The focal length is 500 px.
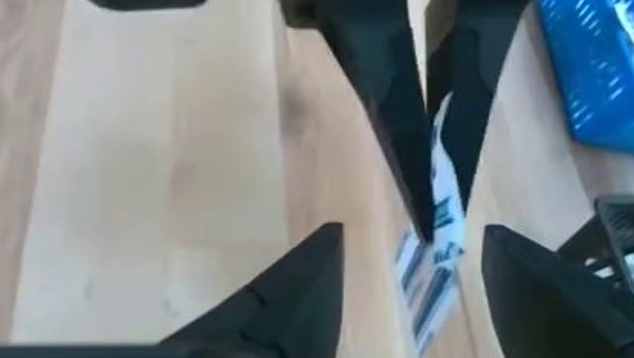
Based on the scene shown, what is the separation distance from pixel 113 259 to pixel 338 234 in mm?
103

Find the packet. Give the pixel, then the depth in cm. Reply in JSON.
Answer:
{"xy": [439, 244], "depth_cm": 11.7}

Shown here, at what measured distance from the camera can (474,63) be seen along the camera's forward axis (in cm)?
10.9

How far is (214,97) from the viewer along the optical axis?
213 mm

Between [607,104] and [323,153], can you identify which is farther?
[607,104]

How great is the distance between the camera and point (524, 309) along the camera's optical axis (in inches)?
3.23

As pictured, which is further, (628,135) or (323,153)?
(628,135)

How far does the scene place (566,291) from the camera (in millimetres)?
70

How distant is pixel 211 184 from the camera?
196mm

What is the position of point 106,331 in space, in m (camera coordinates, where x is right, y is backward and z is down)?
(-0.065, -0.163, 0.047)

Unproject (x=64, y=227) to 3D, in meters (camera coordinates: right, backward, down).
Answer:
(-0.082, -0.173, 0.016)

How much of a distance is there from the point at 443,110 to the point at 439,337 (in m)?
0.119

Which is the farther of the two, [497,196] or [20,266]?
[497,196]

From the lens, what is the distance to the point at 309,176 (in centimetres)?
21.1

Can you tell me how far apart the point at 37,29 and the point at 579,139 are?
0.275 meters

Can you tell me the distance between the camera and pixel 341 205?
0.210m

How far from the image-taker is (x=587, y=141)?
27.7cm

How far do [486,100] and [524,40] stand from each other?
231 mm
